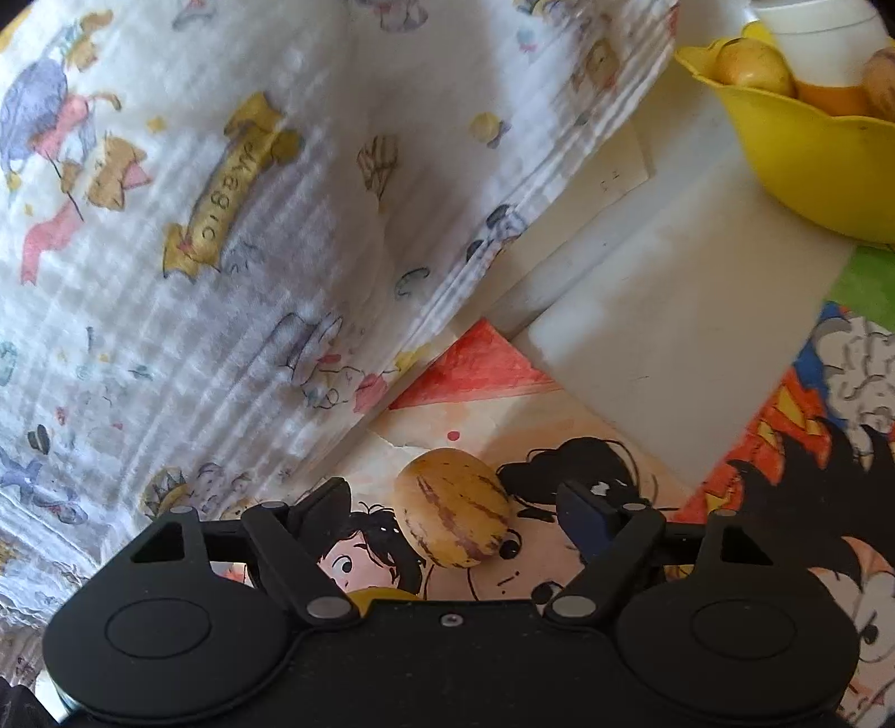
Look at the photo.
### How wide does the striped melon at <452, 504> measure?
4.5 cm

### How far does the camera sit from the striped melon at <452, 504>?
15.8 cm

